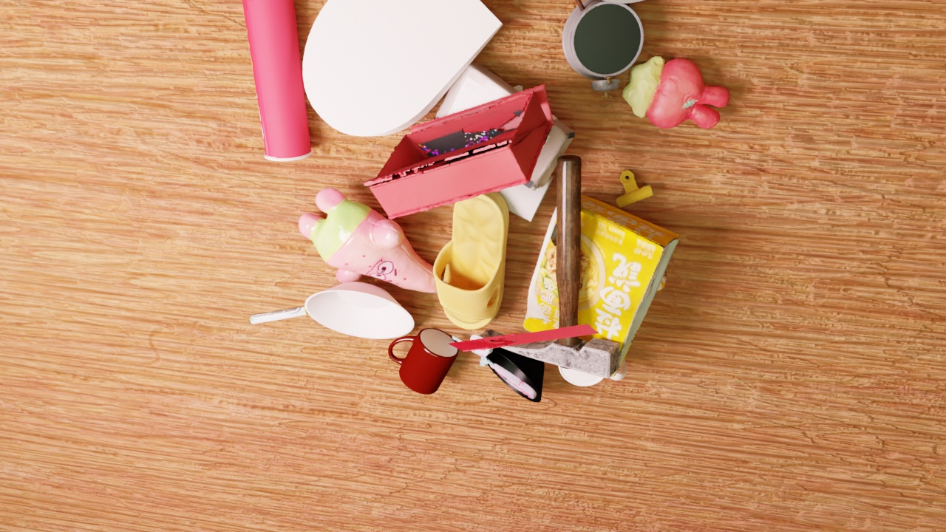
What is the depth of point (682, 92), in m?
0.870
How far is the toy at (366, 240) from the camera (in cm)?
103.6
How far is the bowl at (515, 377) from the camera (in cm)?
109.0
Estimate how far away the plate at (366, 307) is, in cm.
108.5
